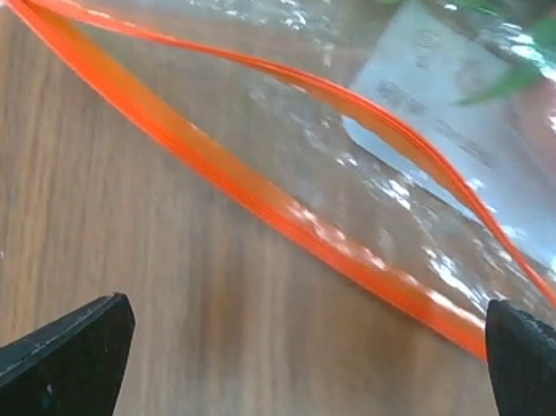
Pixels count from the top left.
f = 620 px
Q: Judged from the camera's view, is the sentence 'the orange zip strip is not on the gripper's left' false or true?
A: false
Q: If the gripper moved sideways into the orange zip strip, which side of the gripper, right or left, would lead into the contact, as the camera sees it?
A: left
Q: Is the bag at (528, 54)'s pixel x-coordinate less than half the image width?
A: no
Q: Gust hitting the bag at (528, 54) on its outward-facing side: would it move right or left in the photo?
A: left
